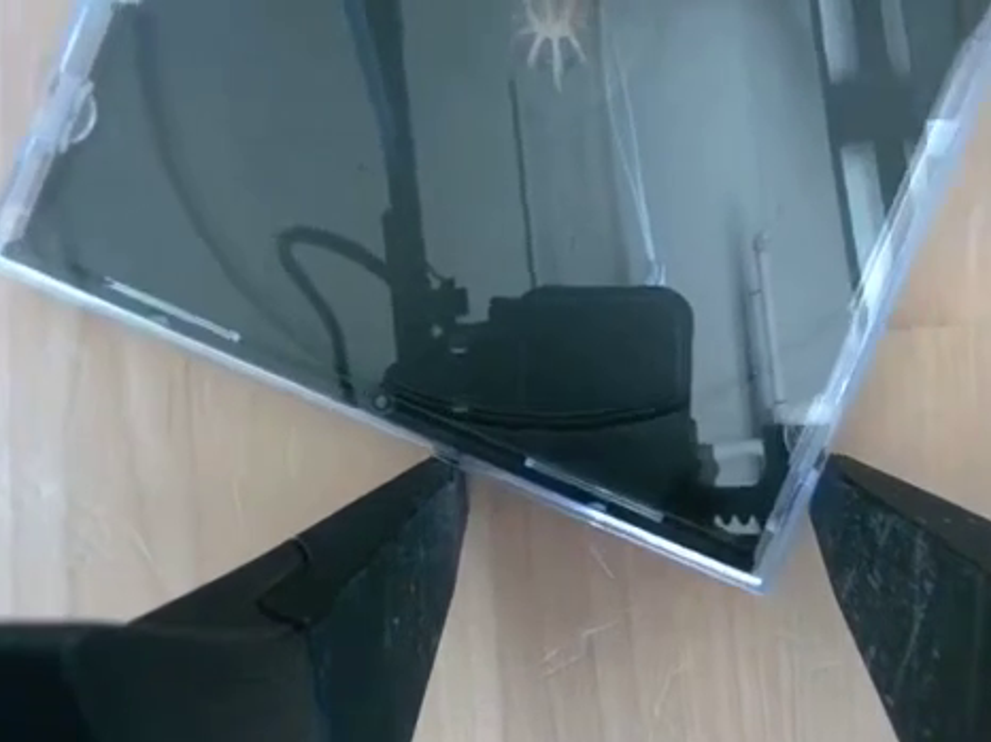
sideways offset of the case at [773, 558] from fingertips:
Right: 2 cm
